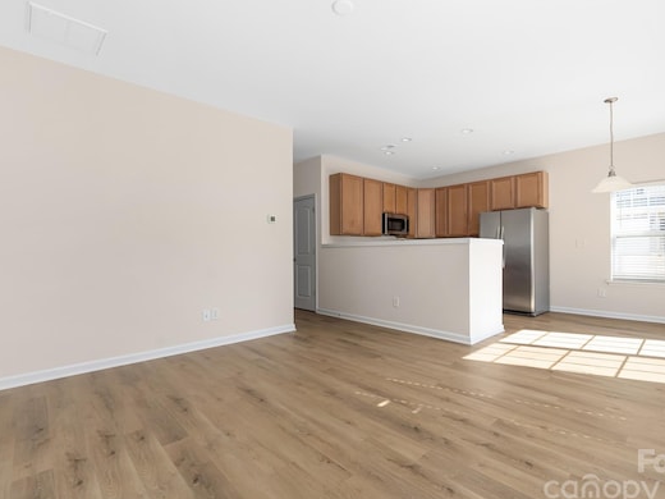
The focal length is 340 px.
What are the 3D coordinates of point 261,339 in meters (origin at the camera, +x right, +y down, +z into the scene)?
(-0.81, 1.06, 4.12)

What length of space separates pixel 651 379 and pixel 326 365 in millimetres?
2647

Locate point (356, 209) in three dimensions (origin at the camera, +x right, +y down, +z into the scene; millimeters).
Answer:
(434, -685, 5848)

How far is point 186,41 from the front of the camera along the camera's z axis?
2726 mm

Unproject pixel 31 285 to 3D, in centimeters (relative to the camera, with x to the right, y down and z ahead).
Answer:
(-237, 29, 295)

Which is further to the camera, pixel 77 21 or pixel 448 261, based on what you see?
pixel 448 261

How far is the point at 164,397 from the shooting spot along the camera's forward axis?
257cm

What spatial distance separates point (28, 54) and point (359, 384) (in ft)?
12.2

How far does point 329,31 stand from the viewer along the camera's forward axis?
2512 mm

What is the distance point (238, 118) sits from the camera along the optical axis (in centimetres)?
410

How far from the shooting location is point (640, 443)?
169 centimetres

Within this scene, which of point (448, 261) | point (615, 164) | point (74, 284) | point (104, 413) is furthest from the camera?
point (615, 164)

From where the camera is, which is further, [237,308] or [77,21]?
[237,308]

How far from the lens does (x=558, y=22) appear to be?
89.6 inches

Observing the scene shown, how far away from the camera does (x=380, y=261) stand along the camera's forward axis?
4.70m

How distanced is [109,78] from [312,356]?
318 centimetres

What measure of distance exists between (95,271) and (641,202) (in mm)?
6751

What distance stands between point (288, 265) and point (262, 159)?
1.36 meters

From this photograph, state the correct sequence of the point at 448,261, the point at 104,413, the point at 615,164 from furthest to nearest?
the point at 615,164, the point at 448,261, the point at 104,413

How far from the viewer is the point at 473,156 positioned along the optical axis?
18.6 feet

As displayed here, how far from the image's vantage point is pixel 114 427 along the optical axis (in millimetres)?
2159

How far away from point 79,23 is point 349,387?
3231mm

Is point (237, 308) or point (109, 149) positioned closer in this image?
point (109, 149)
